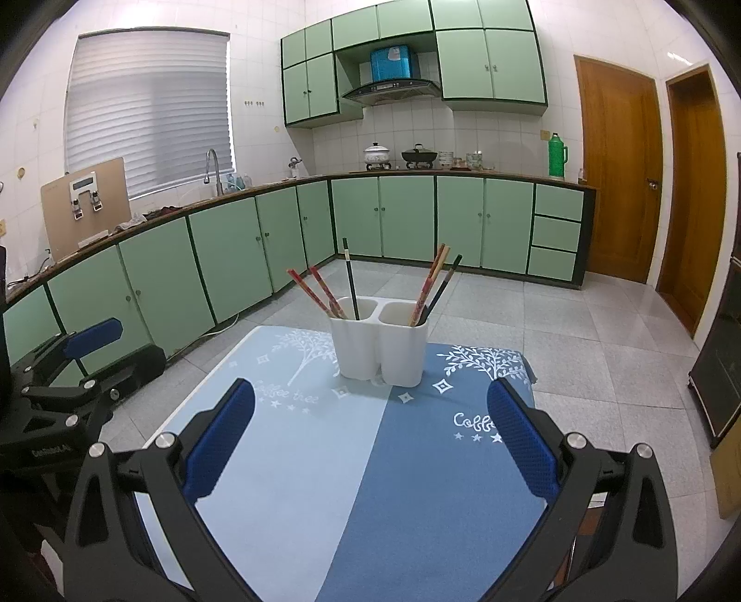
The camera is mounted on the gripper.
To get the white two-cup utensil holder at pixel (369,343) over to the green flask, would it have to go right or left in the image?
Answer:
Right.
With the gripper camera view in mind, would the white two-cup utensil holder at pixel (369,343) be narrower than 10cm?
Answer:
No.
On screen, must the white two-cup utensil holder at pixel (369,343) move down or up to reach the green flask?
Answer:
Up.
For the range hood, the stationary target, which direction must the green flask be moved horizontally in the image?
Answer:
Left.
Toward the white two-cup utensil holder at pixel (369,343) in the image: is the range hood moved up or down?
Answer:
Down.
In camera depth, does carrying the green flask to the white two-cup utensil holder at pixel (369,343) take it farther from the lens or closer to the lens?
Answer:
Closer.
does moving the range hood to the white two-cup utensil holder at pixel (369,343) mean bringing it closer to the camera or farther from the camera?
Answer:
Closer.
